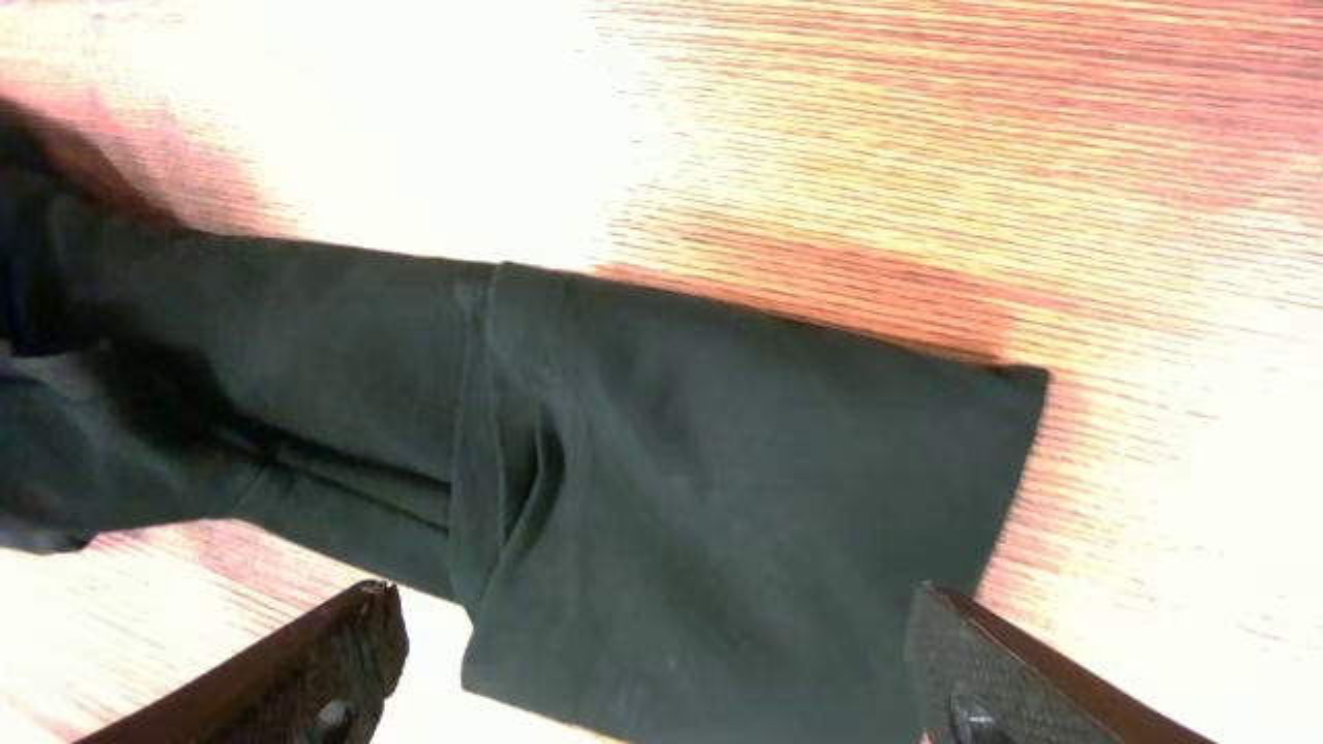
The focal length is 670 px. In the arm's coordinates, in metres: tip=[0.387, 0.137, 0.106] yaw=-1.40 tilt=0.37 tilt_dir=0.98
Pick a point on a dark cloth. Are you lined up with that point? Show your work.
Dark cloth: pixel (677, 474)
Where the gripper would land: (755, 426)
Gap right in the image: about -0.023 m
Gap up in the image: about -0.017 m
Image right, in the arm's axes = (cos(yaw), sin(yaw)) = (cos(-1.40), sin(-1.40)) = (0.170, -0.985)
Image up, in the arm's axes = (-sin(yaw), cos(yaw)) = (0.985, 0.170)
Move = gap right * image right + gap up * image up = -0.023 * (0.170, -0.985) + (-0.017) * (0.985, 0.170) = (-0.021, 0.020) m
Goal = tip + move = (0.387, 0.137) + (-0.021, 0.020) = (0.366, 0.157) m
Length of the move = sqrt((-0.021)^2 + 0.020^2) = 0.029 m
Lined up (within 0.02 m)? 0.029 >= 0.02, so no
